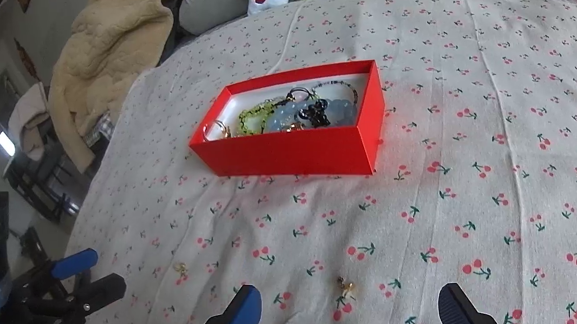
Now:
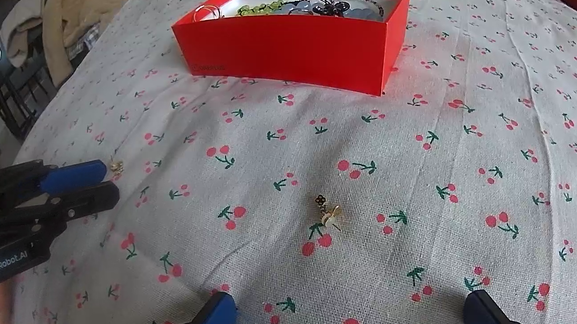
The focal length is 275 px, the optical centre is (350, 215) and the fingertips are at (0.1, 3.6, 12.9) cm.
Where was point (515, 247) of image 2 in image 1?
[488, 285]
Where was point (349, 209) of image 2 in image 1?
[360, 283]
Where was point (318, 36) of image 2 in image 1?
[310, 145]
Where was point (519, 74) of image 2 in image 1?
[492, 108]
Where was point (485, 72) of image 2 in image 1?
[460, 117]
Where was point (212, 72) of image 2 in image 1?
[235, 173]
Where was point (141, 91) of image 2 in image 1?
[180, 199]
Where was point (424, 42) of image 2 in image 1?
[402, 102]
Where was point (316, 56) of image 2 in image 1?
[313, 157]
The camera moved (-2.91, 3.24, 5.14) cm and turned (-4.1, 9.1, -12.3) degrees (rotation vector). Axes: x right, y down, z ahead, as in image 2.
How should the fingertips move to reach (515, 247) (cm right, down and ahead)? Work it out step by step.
Same point in image 1: (488, 285)
Lens distortion: large, but it mostly cancels out here
With the camera's turn undone = (488, 285) rotated by (4.1, -9.1, 12.3) degrees = (421, 282)
Disparity in x = 421 - 515 = -94 px
Pixels from centre = 421 - 350 = 71 px
Depth = (focal length * move right - pixels from centre * move ahead) / disparity = (275 * (-2.91) - 71 * 5.14) / (-94) = (-800.25 - 364.94) / (-94) = -1165.19 / (-94) = 12.4 cm
Right of the camera ≈ 8.6 cm
Down from the camera ≈ 1.6 cm
Offset = (right, down, depth) - fingertips = (8.6, 1.6, 12.4) - (0.1, 3.6, 12.9) = (8.5, -2.0, -0.5) cm
Between the fingers? no
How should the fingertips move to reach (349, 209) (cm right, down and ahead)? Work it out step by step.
Same point in image 1: (360, 283)
Lens distortion: small
With the camera's turn undone = (360, 283) rotated by (4.1, -9.1, 12.3) degrees = (304, 259)
Disparity in y = 259 - 209 = 50 px
Pixels from centre = 259 - 215 = 44 px
Depth = (focal length * move down - pixels from centre * move ahead) / disparity = (275 * 3.24 - 44 * 5.14) / 50 = (891 - 226.16) / 50 = 664.84 / 50 = 13.3 cm
Right of the camera = (x - centre x) * depth / focal length = (349 - 350) * 13.3 / 275 = 0.0 cm
Down from the camera = (y - centre y) * depth / focal length = (209 - 215) * 13.3 / 275 = -0.3 cm
Offset = (right, down, depth) - fingertips = (0.0, -0.3, 13.3) - (0.1, 3.6, 12.9) = (-0.1, -3.9, 0.4) cm
Between the fingers? no
